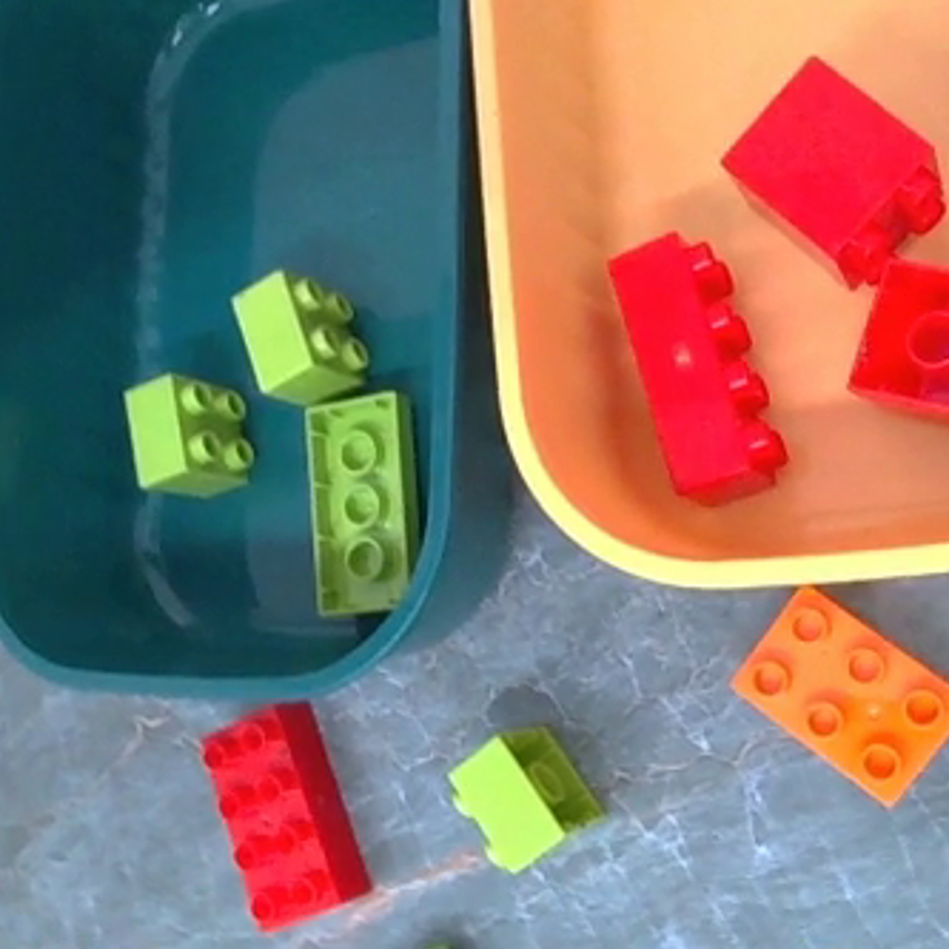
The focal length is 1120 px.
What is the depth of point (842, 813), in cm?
28.4
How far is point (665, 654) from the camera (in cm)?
30.6
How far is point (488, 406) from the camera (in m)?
0.291
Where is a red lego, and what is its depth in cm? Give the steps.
Pixel: (289, 813)
Opposite edges: (250, 717), (317, 914)
Span in the image = sqrt((317 - 250)^2 + (914 - 717)^2) = 208 px
Physical span: about 6.2 cm
Distance from the camera = focal length * physical span / span in the image = 1120 * 6.2 / 208 = 33.4 cm
